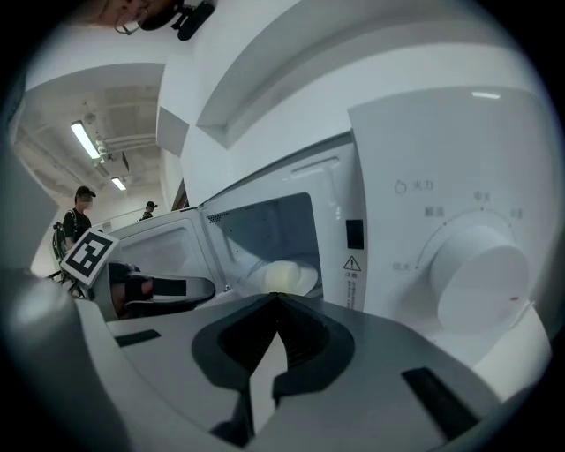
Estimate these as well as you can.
Guess how far point (236,124) is from the lens. Give it in cm.
=> The distance from the camera to point (236,124) is 53.0 cm.
In this picture, how far from the camera is point (238,291)? Give it in cm.
=> From the look of it, point (238,291) is 29.6 cm from the camera.
Along the viewing direction, how far away is point (195,182)? Give it in cm.
=> The camera depth at point (195,182) is 58.3 cm.
Estimate the camera's range to point (213,122). Give it in cm.
=> Point (213,122) appears at a camera distance of 53.5 cm.
what is distance of point (209,142) to the camera
Give it in cm.
=> Looking through the camera, point (209,142) is about 56.8 cm away.
Let me know the depth of point (230,298). Give it in cm.
=> In this image, the depth of point (230,298) is roughly 31.4 cm.
What's the depth to point (268,205)? Give it in cm.
=> The camera depth at point (268,205) is 44.2 cm.
Based on this photo, what's the distance between point (238,291) and point (213,122)? Give it in cm.
=> The vector from point (238,291) to point (213,122) has a length of 76.6 cm.
